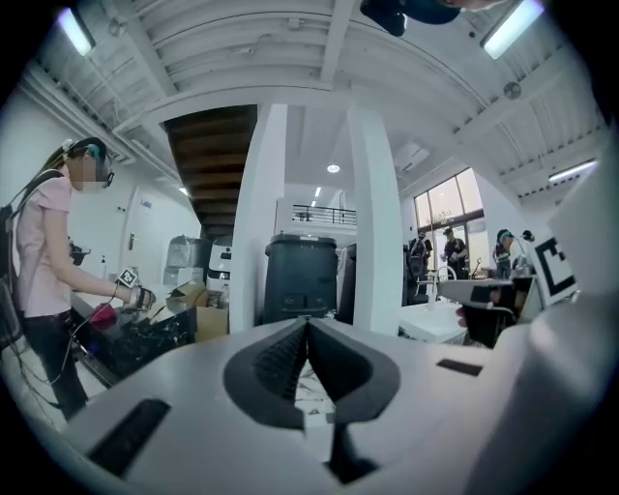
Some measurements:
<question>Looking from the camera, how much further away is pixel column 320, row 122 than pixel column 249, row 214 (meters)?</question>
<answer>around 1.98 m</answer>
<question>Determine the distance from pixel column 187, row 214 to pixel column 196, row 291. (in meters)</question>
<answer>around 3.28 m</answer>
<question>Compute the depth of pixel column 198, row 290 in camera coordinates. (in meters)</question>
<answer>around 1.05 m</answer>
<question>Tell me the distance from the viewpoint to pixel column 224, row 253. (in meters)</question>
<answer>around 1.54 m</answer>
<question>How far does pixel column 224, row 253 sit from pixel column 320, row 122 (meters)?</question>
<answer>around 3.66 m</answer>
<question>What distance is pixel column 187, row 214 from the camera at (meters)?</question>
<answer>around 3.12 m</answer>
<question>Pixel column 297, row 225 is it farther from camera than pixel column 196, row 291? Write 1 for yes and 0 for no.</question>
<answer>1</answer>
